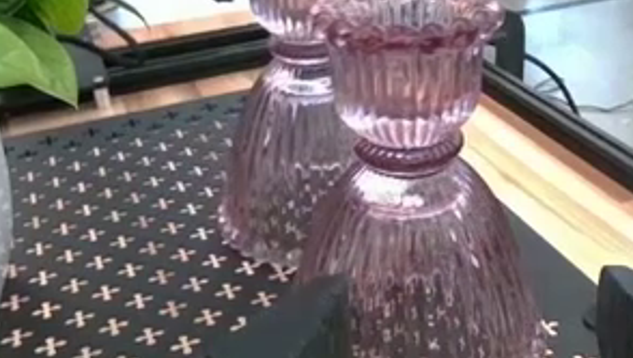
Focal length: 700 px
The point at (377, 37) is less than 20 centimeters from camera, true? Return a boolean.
true
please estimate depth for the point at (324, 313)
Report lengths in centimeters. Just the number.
8.5
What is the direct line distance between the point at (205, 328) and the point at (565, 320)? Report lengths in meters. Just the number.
0.099
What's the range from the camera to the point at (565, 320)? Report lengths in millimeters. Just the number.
185
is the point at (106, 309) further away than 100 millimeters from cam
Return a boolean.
true
